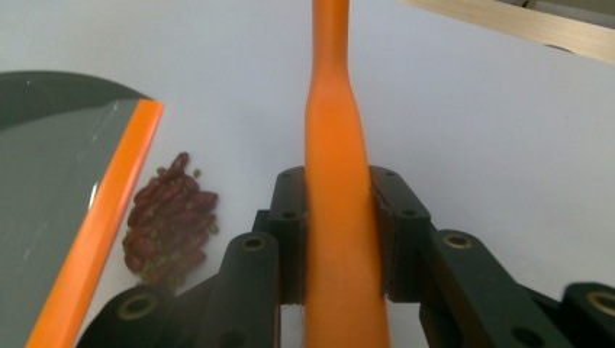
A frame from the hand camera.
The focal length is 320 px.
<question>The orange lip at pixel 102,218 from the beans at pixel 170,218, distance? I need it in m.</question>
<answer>0.043 meters</answer>
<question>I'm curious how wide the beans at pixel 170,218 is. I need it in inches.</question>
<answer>2.2 inches</answer>
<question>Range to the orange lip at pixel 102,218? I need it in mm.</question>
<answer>183 millimeters</answer>
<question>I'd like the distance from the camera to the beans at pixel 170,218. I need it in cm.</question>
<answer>17.7 centimeters</answer>
